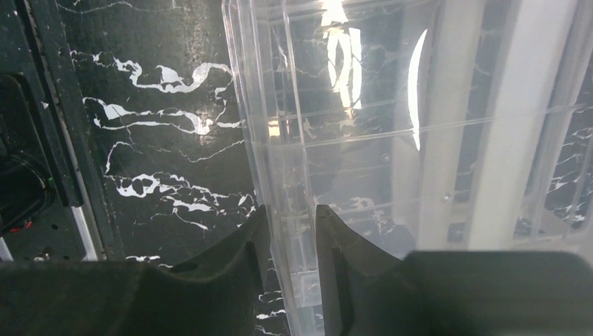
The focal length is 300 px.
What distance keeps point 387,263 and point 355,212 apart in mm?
240

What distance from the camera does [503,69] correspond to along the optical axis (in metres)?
0.261

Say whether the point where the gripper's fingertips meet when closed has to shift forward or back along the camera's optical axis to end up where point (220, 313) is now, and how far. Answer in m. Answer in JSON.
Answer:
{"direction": "back", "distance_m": 0.094}

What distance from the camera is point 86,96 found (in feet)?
0.873

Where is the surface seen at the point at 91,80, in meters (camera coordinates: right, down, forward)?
(-0.178, -0.078, 0.261)

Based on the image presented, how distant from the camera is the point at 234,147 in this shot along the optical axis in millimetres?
293

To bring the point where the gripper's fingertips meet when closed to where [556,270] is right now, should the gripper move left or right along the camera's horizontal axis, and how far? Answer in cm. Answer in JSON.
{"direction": "right", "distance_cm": 3.1}

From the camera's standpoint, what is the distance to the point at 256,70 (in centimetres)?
26.2

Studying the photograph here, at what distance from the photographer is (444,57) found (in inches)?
10.13

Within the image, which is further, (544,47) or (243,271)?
(544,47)

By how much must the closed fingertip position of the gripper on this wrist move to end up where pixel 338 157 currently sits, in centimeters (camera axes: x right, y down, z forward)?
(4.1, -3.2, 14.0)

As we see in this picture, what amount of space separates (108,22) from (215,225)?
20.8cm

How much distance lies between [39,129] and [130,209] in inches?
4.24

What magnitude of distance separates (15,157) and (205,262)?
0.308m

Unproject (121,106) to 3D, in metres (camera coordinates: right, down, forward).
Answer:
(-0.158, -0.058, 0.271)

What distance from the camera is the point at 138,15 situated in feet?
0.795

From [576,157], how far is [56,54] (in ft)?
1.586

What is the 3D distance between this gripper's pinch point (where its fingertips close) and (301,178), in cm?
14.6

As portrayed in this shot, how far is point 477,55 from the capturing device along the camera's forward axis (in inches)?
10.11

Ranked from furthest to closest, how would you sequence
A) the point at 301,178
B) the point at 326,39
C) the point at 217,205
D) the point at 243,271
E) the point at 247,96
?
1. the point at 217,205
2. the point at 301,178
3. the point at 247,96
4. the point at 326,39
5. the point at 243,271

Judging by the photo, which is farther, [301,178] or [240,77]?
[301,178]

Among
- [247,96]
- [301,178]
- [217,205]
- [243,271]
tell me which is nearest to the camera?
[243,271]

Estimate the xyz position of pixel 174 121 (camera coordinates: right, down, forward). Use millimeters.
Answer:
(-113, -46, 279)

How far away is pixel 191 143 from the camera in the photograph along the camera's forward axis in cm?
28.9

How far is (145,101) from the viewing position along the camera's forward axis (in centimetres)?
27.0

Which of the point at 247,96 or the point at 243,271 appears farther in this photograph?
the point at 247,96
